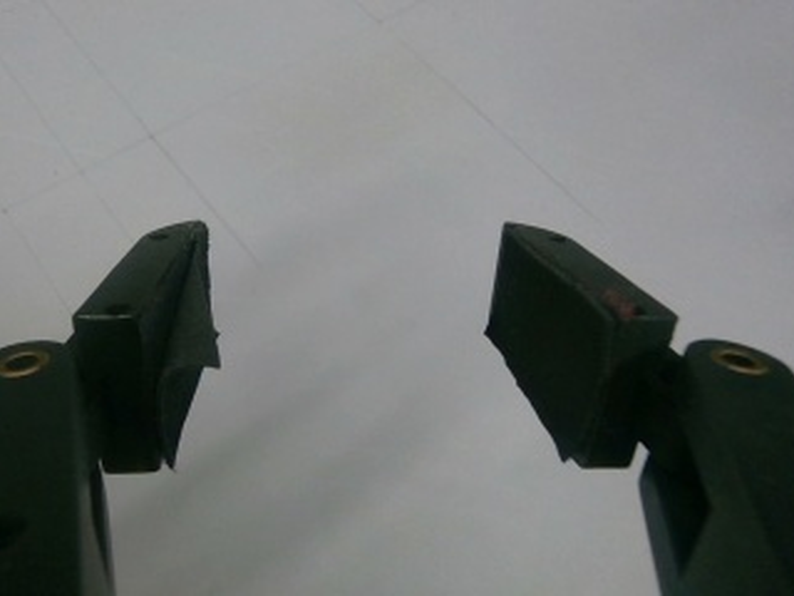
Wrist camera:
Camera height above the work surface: 0.17 m
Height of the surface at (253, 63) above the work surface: 0.00 m
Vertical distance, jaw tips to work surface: 0.08 m
